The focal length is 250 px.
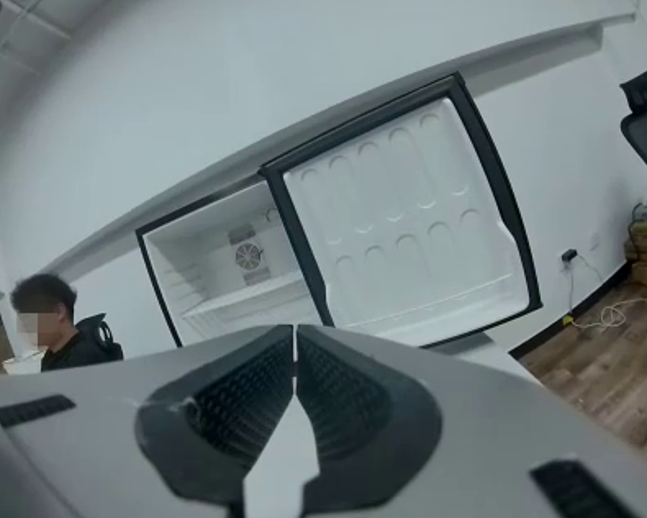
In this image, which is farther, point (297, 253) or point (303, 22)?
point (303, 22)

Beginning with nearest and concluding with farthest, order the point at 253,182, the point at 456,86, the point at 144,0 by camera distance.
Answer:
the point at 456,86
the point at 253,182
the point at 144,0

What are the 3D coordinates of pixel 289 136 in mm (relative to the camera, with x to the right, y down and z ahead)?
(-138, -507, 940)

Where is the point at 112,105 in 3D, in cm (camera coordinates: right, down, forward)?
(-112.1, -76.6, 86.7)

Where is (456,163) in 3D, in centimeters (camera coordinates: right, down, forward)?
(22.6, -15.1, 37.3)

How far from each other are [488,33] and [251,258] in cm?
139.6

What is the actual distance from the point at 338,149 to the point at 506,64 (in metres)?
1.238

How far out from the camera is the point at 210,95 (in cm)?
84.7

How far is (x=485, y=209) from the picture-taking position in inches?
14.91

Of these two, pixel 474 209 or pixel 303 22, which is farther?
pixel 303 22

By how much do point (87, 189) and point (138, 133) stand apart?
0.466 m

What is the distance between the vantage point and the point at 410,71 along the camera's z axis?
0.797 m

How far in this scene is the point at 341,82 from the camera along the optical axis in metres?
0.820

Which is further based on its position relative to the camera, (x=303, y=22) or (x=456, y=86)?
(x=303, y=22)

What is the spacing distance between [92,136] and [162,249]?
3.503ft

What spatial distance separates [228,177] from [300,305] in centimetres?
67.2

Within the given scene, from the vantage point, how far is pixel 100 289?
4.075ft

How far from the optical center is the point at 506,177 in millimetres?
351

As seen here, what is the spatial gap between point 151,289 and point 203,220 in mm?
903

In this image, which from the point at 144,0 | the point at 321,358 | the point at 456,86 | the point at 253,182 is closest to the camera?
the point at 321,358

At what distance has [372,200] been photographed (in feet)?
1.407

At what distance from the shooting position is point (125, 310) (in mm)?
1247

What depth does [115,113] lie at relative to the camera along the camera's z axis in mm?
876
